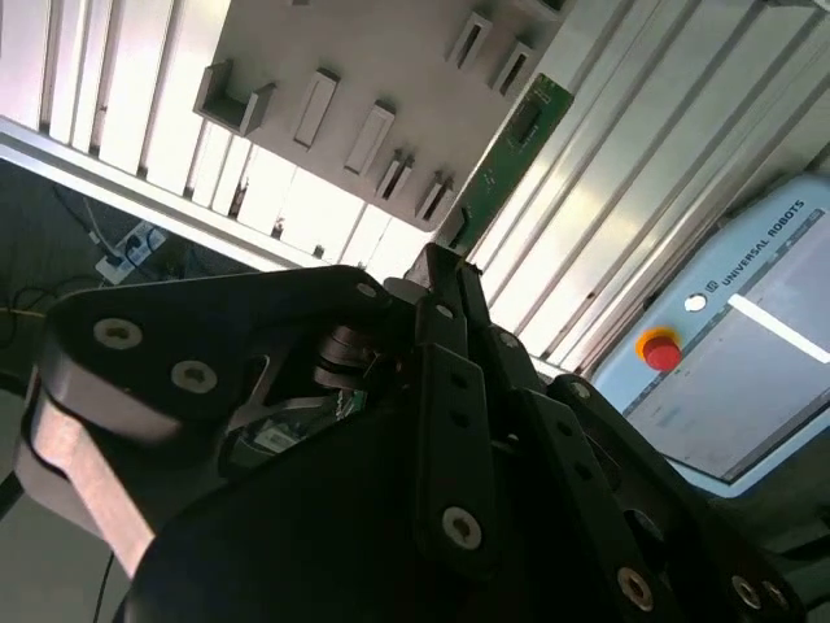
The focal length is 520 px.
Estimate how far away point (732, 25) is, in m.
0.350
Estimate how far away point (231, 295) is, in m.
0.094
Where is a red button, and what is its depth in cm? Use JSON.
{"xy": [662, 353], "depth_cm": 43.1}
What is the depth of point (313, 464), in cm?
7.3
